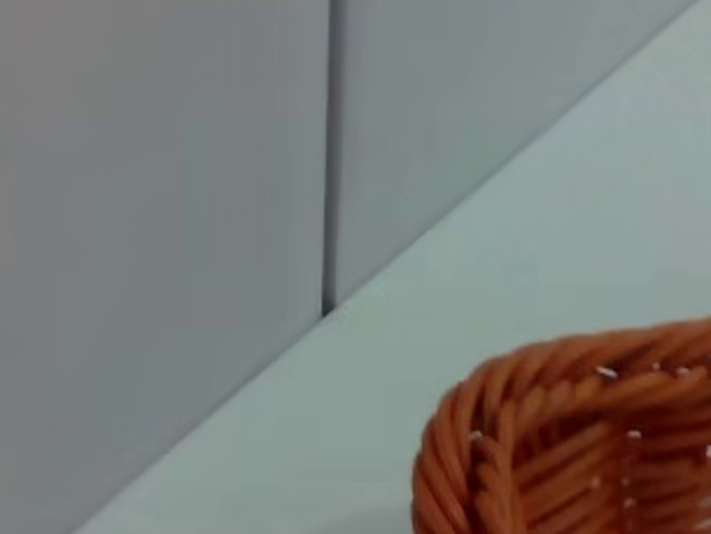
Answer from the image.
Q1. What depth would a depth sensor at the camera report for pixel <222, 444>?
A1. 16.3 inches or so.

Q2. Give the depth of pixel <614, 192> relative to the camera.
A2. That's 19.5 inches.

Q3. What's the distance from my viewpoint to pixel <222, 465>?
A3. 16.1 inches.

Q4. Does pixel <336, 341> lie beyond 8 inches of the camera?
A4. Yes.

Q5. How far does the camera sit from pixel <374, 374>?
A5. 17.2 inches or so.

